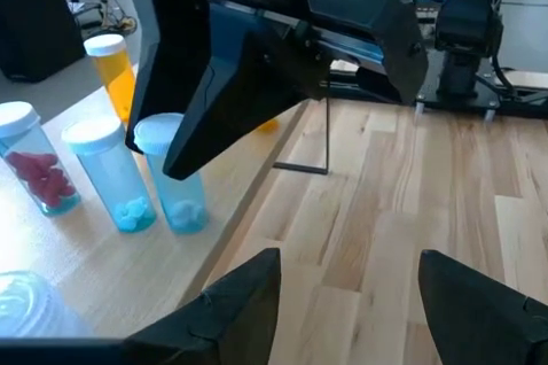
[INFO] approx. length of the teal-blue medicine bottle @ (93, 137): 63 mm.
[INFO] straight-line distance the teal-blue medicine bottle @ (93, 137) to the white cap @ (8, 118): 56 mm.
